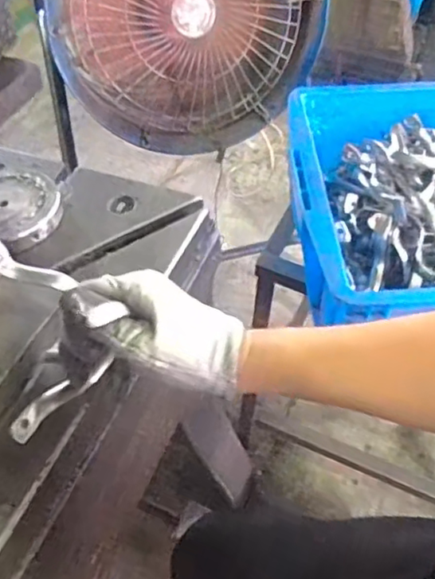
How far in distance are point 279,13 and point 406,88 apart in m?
0.321

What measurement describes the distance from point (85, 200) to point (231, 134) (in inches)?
21.72

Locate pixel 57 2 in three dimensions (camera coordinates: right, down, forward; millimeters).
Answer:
(-234, -421, 857)

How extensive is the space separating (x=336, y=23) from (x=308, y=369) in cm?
165.3

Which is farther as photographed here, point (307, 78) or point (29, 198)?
point (307, 78)

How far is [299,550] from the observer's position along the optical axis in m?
0.500

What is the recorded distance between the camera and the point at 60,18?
863mm

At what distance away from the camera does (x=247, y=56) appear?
98.2 cm

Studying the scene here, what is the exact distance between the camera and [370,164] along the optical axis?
671mm

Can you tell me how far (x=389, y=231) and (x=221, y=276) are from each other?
2.864 ft

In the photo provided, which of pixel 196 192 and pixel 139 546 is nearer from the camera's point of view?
pixel 139 546

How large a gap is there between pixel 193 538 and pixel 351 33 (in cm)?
164.3

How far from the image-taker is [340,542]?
0.498 meters

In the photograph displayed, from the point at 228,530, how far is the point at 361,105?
53.5 centimetres

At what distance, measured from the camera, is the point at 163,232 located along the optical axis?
1.682ft

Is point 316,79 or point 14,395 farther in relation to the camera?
point 316,79

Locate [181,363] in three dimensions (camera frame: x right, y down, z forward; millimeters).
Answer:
(-21, 43, 352)

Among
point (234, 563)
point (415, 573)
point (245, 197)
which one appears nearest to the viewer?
point (415, 573)

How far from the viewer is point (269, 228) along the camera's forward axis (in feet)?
5.215

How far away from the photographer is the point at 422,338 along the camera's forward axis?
0.355 m

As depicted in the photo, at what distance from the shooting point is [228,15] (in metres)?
0.939

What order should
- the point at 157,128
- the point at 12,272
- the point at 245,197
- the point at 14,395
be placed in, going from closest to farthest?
the point at 12,272 → the point at 14,395 → the point at 157,128 → the point at 245,197

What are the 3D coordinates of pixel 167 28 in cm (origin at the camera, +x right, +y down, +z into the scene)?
(-7.9, -41.4, 92.9)
